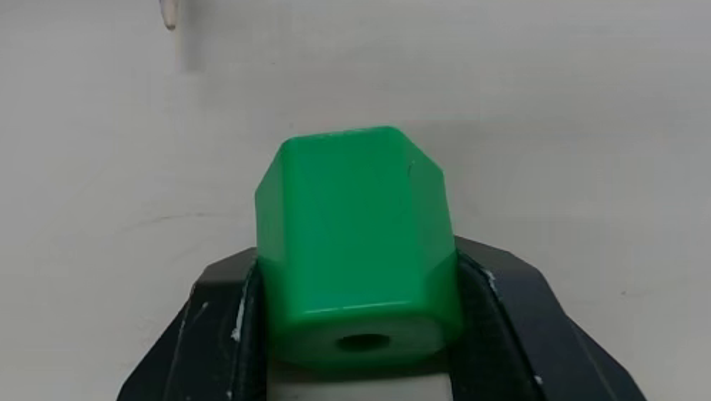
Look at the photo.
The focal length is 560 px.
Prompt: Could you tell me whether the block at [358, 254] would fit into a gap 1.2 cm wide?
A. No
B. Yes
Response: A.

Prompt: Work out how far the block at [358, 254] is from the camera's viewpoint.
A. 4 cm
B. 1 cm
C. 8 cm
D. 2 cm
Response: C.

